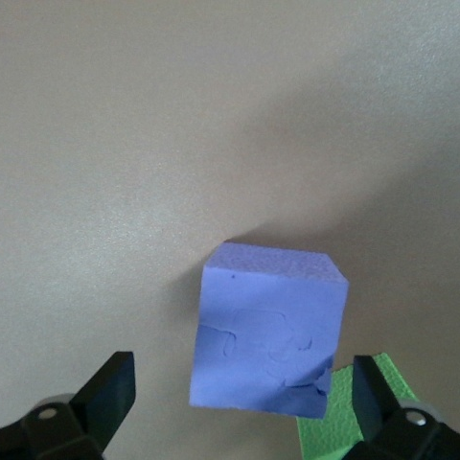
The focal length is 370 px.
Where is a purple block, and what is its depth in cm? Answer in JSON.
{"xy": [271, 302], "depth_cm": 15.2}
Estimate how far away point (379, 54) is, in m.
0.193
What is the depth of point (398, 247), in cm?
20.9
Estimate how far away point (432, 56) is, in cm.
19.3
